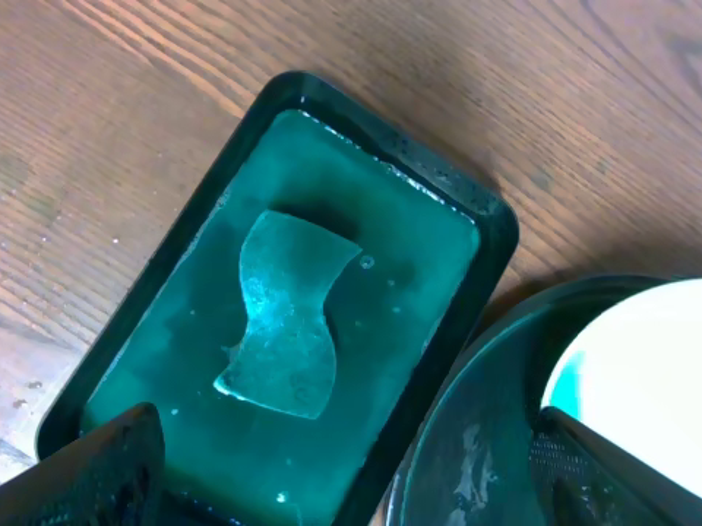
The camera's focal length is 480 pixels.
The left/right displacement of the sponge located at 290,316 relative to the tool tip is 3.4 cm to the left.
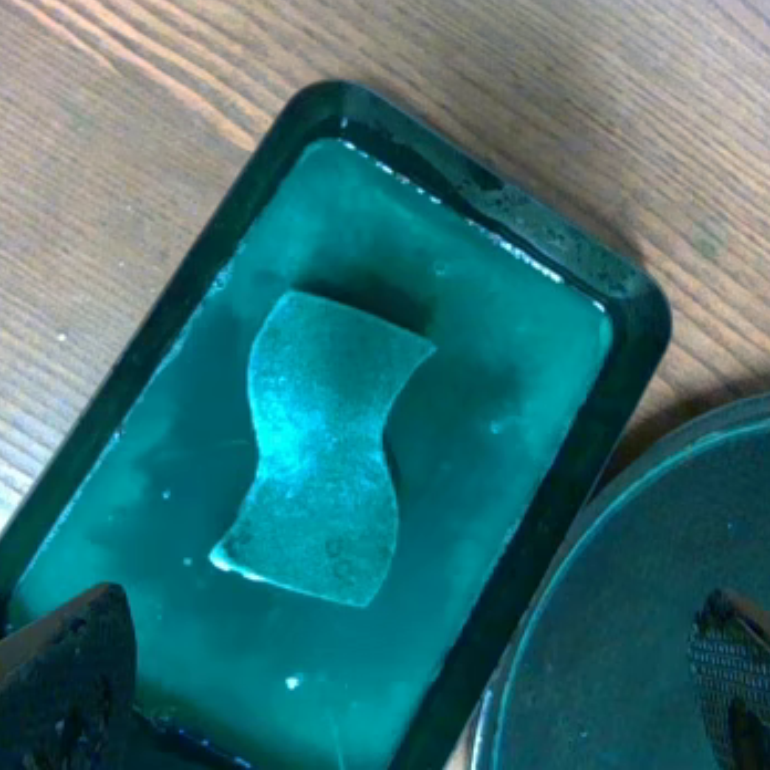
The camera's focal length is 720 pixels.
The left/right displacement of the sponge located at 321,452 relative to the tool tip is 3.7 cm to the left.
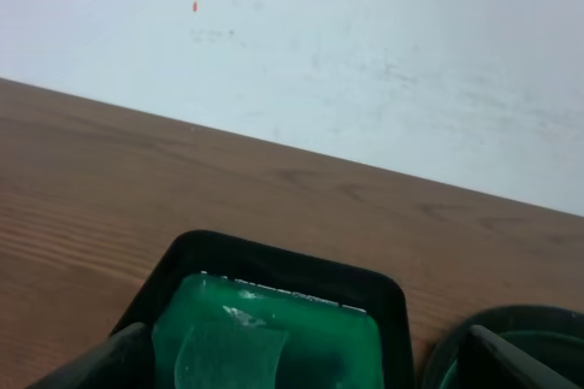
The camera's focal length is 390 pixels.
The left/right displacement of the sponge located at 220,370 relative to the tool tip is 5.1 cm to the left.
